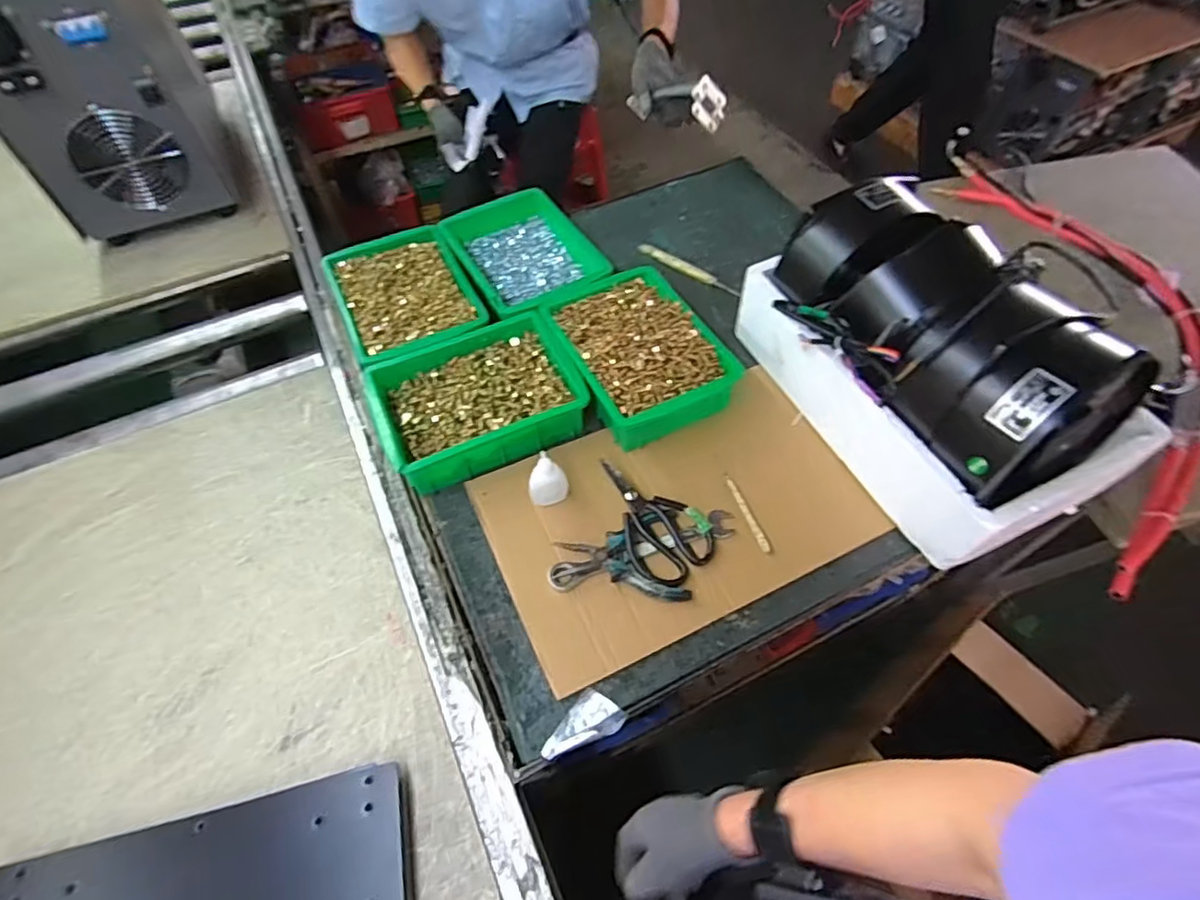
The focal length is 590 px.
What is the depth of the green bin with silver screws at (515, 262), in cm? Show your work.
Opposite edges: (473, 282), (579, 228)
Real size across the line of sight ≈ 18.5 cm
Size in pixels = √((579 - 473)² + (282 - 228)²) = 119 px
Distance = focal length · real size / size in pixels = 590 · 18.5 / 119 = 91.7 cm
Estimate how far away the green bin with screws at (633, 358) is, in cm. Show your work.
Opposite edges: (613, 273), (690, 425)
Real size across the line of sight ≈ 23.0 cm
Size in pixels = √((690 - 613)² + (425 - 273)²) = 170 px
Distance = focal length · real size / size in pixels = 590 · 23.0 / 170 = 79.8 cm
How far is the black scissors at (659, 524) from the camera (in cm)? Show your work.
Opposite edges: (602, 462), (682, 587)
Real size across the line of sight ≈ 16.8 cm
Size in pixels = √((682 - 602)² + (587 - 462)²) = 148 px
Distance = focal length · real size / size in pixels = 590 · 16.8 / 148 = 67.0 cm
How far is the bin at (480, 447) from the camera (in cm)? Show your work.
Opposite edges: (379, 442), (581, 371)
Real size across the line of sight ≈ 27.6 cm
Size in pixels = √((581 - 379)² + (442 - 371)²) = 214 px
Distance = focal length · real size / size in pixels = 590 · 27.6 / 214 = 76.1 cm
